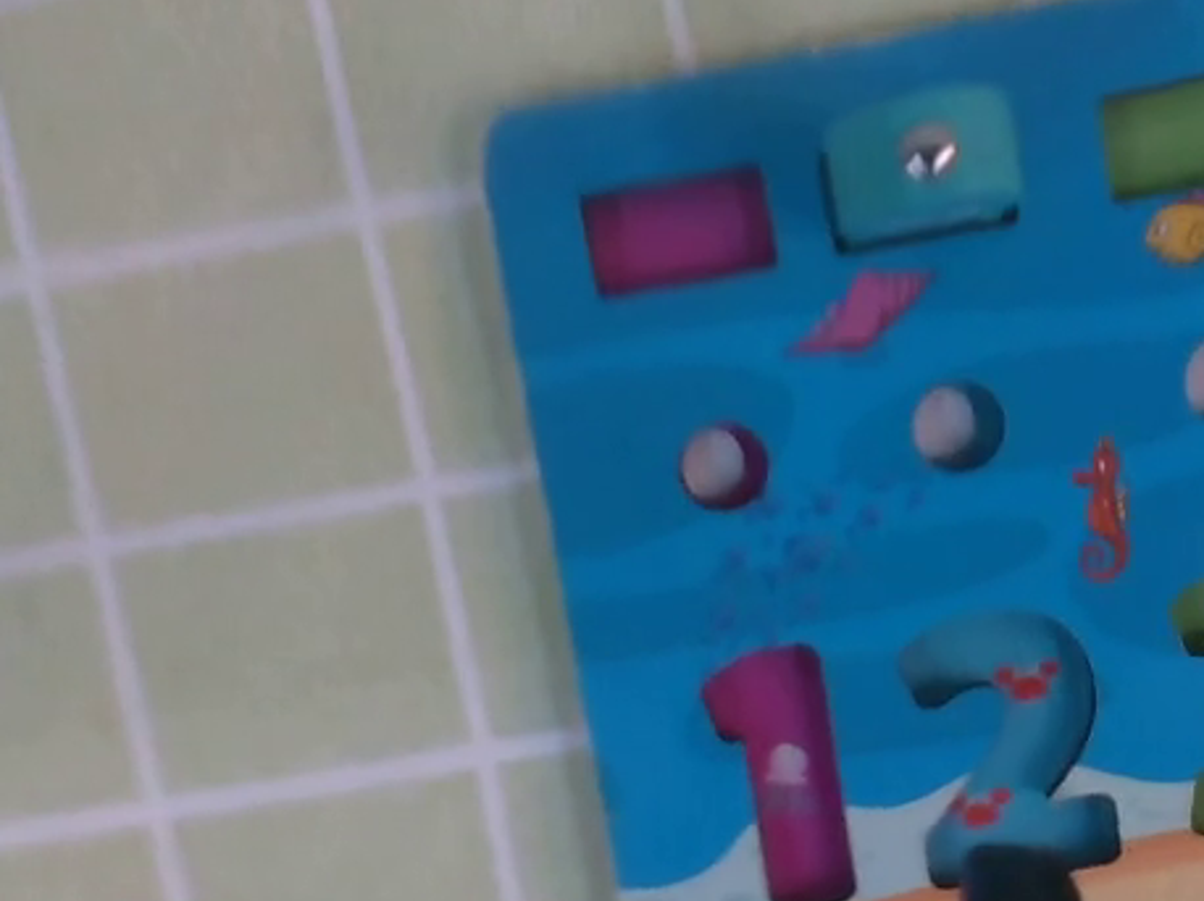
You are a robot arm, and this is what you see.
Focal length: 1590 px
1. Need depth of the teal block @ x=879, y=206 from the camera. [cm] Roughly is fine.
Approx. 21 cm.
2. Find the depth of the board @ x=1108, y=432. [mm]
Approx. 212 mm.
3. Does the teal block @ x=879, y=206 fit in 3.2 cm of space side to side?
Yes.
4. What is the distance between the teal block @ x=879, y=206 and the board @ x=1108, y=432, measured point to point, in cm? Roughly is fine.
Approx. 4 cm.
